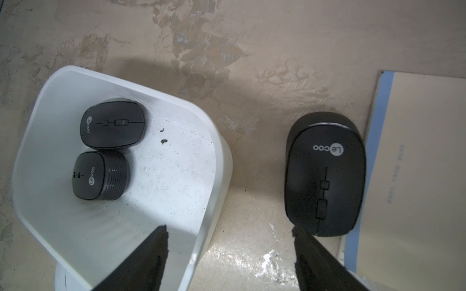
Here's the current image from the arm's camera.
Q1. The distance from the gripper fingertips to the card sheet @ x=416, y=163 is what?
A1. Approximately 0.157 m

